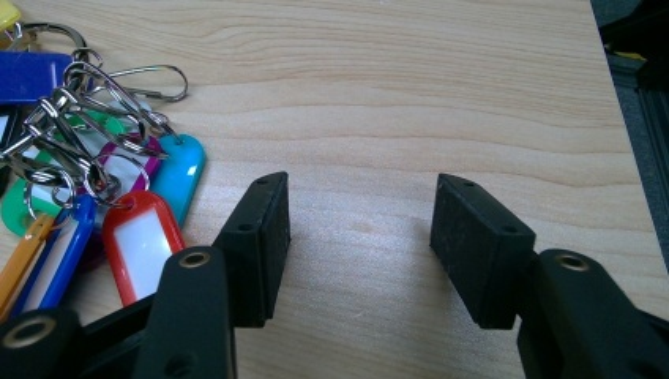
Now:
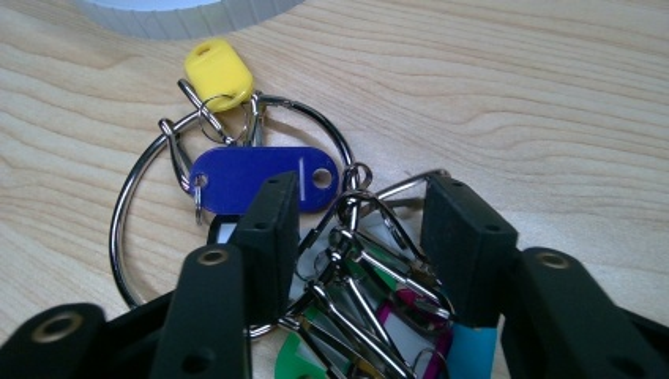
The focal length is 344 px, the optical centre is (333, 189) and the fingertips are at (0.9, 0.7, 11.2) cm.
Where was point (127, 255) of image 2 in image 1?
out of view
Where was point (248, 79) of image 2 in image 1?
[12, 11]
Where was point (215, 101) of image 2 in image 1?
out of view
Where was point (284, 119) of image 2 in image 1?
[56, 48]
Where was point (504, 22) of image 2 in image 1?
out of view
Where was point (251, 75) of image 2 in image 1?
[14, 8]
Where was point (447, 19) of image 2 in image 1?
out of view
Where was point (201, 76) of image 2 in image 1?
out of view
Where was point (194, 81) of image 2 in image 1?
out of view
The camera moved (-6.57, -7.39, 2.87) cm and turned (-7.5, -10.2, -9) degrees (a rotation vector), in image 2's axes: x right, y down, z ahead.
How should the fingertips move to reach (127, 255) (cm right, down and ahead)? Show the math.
In image 1: out of view, so can't triangulate
Estimated depth ~ 11.7 cm
Right of the camera = (x - centre x) * depth / focal length = (127 - 333) * 11.7 / 344 = -7.0 cm
Down from the camera = (y - centre y) * depth / focal length = (255 - 189) * 11.7 / 344 = 2.2 cm
From the fingertips = (right, down, depth) - fingertips = (-7.0, 2.2, 11.7) - (0.9, 0.7, 11.2) = (-7.9, 1.5, 0.5) cm
Between the fingers? no
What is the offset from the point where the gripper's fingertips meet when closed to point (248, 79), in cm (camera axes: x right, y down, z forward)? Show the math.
In image 1: (12, 11)
Lens distortion: small
Without the rotation = (12, 11) rotated by (7.5, 10.2, 9) degrees = (122, -64)
Parallax in y = -64 - 79 = -143 px
Pixels from centre = -64 - 189 = -253 px
Depth = (focal length * move down - pixels from centre * move ahead) / parallax = (344 * (-7.39) - (-253) * 2.87) / (-143) = (-2542.16 - (-726.11)) / (-143) = -1816.05 / (-143) = 12.7 cm
Right of the camera = (x - centre x) * depth / focal length = (248 - 333) * 12.7 / 344 = -3.1 cm
Down from the camera = (y - centre y) * depth / focal length = (79 - 189) * 12.7 / 344 = -4.1 cm
From the fingertips = (right, down, depth) - fingertips = (-3.1, -4.1, 12.7) - (0.9, 0.7, 11.2) = (-4.0, -4.8, 1.5) cm
Between the fingers? no
